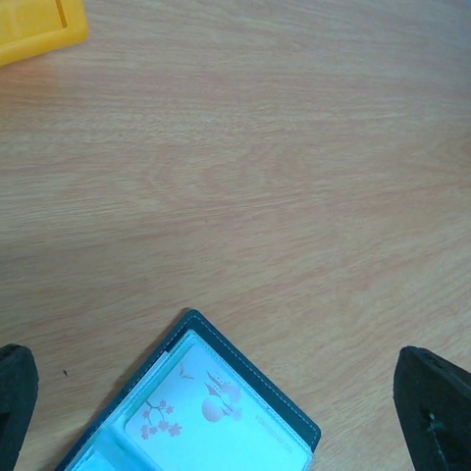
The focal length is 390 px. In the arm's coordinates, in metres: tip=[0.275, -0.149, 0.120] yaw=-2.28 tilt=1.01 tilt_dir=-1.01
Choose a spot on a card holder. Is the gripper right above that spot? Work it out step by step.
Card holder: pixel (105, 446)
Where the gripper would land: (121, 398)
Gap right in the image ≈ -0.005 m
Gap up in the image ≈ -0.020 m
Image right, in the arm's axes = (cos(yaw), sin(yaw)) = (cos(-2.28), sin(-2.28)) = (-0.651, -0.759)
Image up, in the arm's axes = (-sin(yaw), cos(yaw)) = (0.759, -0.651)
Move = gap right × image right + gap up × image up = -0.005 × (-0.651, -0.759) + (-0.020) × (0.759, -0.651) = (-0.012, 0.017) m
New position = tip + move = (0.275, -0.149) + (-0.012, 0.017) = (0.263, -0.132) m
Length of the move = √((-0.012)² + 0.017²) = 0.021 m
Lined up (within 0.02 m)? 0.021 ≥ 0.02, so no
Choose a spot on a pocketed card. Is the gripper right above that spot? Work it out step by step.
Pocketed card: pixel (197, 409)
Where the gripper would land: (121, 398)
Gap right in the image ≈ 0.037 m
Gap up in the image ≈ -0.004 m
Image right, in the arm's axes = (cos(yaw), sin(yaw)) = (cos(-2.28), sin(-2.28)) = (-0.651, -0.759)
Image up, in the arm's axes = (-sin(yaw), cos(yaw)) = (0.759, -0.651)
Move = gap right × image right + gap up × image up = 0.037 × (-0.651, -0.759) + (-0.004) × (0.759, -0.651) = (-0.027, -0.025) m
New position = tip + move = (0.275, -0.149) + (-0.027, -0.025) = (0.248, -0.174) m
Length of the move = √((-0.027)² + (-0.025)²) = 0.037 m
Lined up (within 0.02 m)? 0.037 ≥ 0.02, so no
